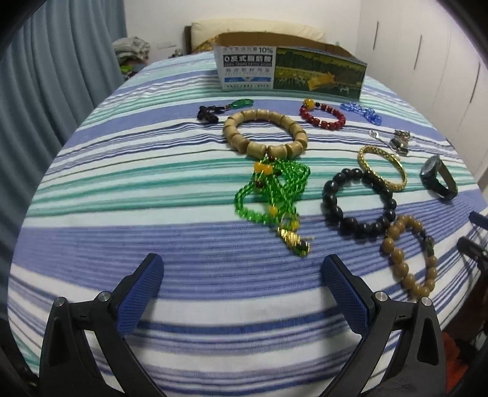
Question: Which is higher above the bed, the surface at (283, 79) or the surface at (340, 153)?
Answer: the surface at (283, 79)

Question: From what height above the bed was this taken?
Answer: 111 mm

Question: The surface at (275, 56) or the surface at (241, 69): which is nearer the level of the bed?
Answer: the surface at (241, 69)

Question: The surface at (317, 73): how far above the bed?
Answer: 39 mm

